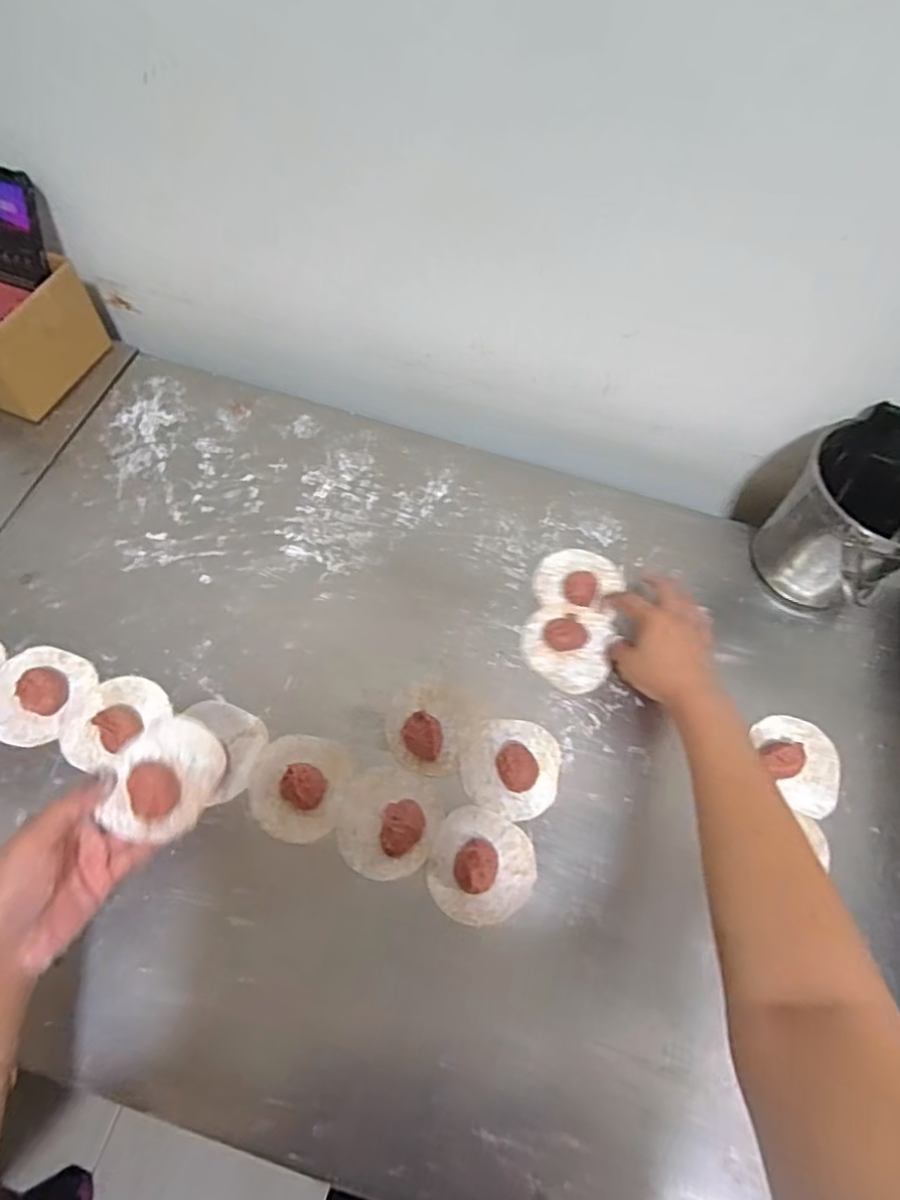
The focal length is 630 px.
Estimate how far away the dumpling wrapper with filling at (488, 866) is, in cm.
47.8
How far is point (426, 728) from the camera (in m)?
0.513
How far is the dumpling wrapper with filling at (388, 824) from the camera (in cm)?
49.3
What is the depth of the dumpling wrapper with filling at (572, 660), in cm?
56.9
